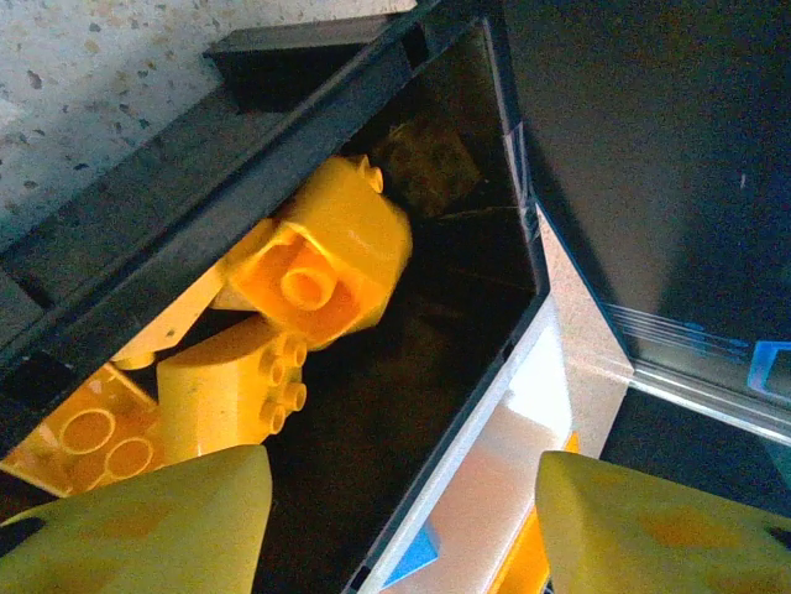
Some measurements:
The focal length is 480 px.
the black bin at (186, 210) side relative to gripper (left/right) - left
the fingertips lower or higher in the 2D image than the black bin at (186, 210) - lower
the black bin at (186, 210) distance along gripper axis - 0.7 cm
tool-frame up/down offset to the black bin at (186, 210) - up: 5.0 cm
